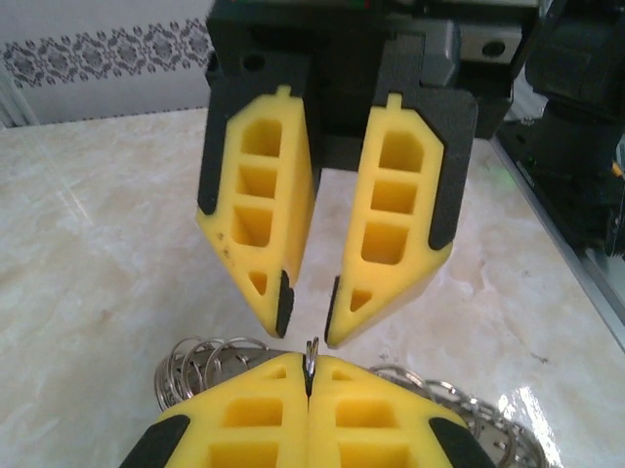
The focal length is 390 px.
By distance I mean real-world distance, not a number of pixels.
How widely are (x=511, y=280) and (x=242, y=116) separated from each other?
0.25 meters

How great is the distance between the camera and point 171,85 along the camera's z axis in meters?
0.64

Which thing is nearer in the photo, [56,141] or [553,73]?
[553,73]

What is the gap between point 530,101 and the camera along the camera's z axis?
18.65 inches

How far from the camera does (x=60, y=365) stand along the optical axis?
0.899ft

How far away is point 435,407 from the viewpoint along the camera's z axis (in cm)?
6.8

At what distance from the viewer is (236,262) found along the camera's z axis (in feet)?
0.33

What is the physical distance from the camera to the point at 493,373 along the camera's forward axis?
9.13 inches

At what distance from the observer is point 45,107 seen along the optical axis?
67.4 cm

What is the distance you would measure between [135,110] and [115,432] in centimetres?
58.6

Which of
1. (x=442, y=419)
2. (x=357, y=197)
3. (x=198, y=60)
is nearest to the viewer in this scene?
(x=442, y=419)

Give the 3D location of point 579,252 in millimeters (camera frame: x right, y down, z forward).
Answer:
(211, 11, 293)

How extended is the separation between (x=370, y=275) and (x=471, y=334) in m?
0.19

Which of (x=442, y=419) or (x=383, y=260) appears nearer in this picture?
(x=442, y=419)

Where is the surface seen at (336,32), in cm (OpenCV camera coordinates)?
(0.8, -5.6, 10.4)

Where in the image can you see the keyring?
(200,363)

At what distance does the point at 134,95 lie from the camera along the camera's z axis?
653 millimetres

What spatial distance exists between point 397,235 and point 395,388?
0.04 metres
